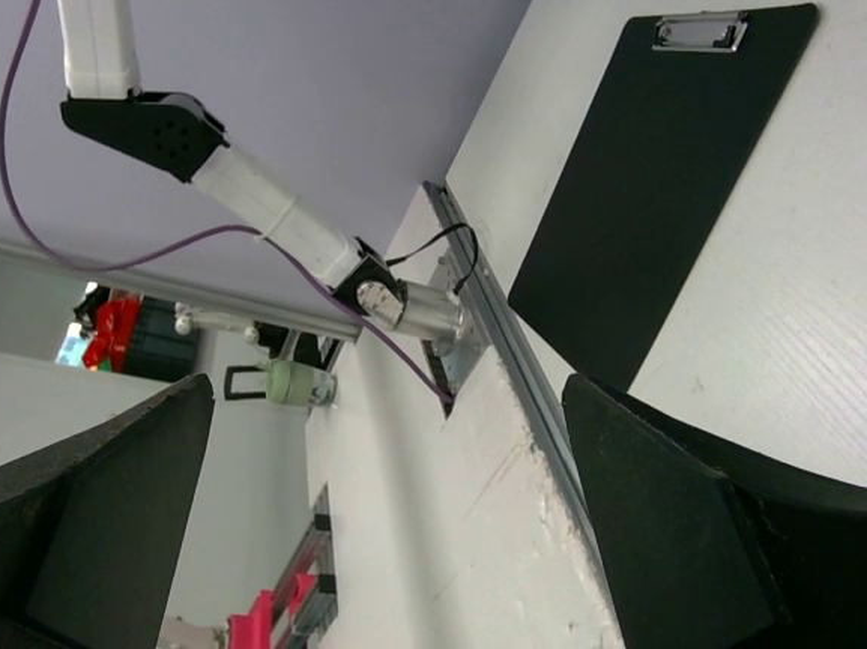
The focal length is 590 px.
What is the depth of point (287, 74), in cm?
82.1
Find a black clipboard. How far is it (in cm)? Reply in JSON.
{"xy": [691, 86], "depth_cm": 46.7}
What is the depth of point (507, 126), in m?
0.75
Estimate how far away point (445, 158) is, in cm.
93.6
